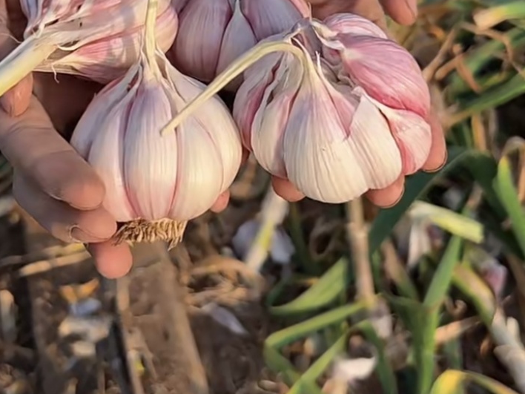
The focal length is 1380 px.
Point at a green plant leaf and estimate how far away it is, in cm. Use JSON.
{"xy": [375, 237], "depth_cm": 62.1}
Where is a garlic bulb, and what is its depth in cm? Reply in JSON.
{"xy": [142, 146], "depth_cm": 47.9}
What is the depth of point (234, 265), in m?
0.643
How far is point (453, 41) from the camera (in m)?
0.736
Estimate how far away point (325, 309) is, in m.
0.631
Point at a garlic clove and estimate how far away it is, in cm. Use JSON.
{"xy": [150, 151], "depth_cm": 47.8}
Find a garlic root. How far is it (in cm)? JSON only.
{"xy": [151, 231], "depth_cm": 51.8}
